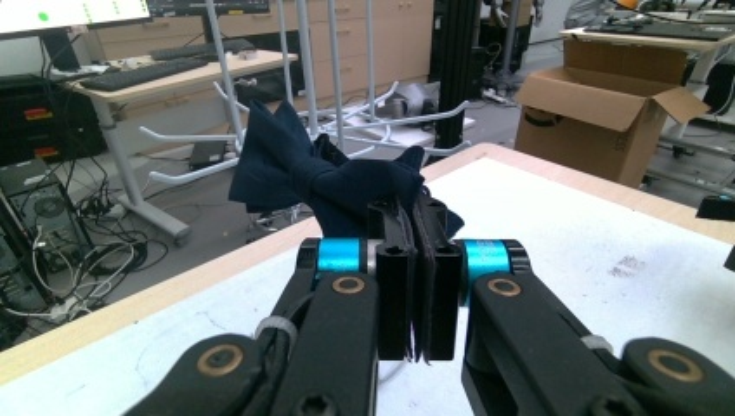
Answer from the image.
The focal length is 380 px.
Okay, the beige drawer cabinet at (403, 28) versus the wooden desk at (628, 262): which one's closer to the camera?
the wooden desk
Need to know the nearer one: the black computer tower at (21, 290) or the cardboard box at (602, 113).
the black computer tower
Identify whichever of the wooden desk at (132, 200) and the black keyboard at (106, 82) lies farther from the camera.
the wooden desk
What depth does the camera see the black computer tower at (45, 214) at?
51.2 inches
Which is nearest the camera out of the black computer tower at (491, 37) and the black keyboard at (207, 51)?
the black keyboard
